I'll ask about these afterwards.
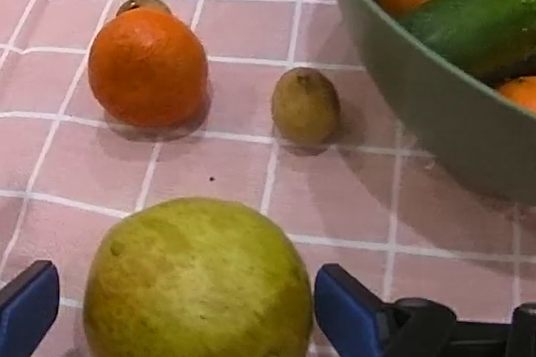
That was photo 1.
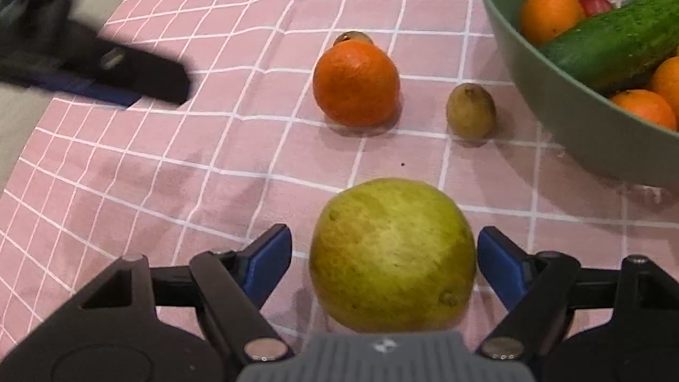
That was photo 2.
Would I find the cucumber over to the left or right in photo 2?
right
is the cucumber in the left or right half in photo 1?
right
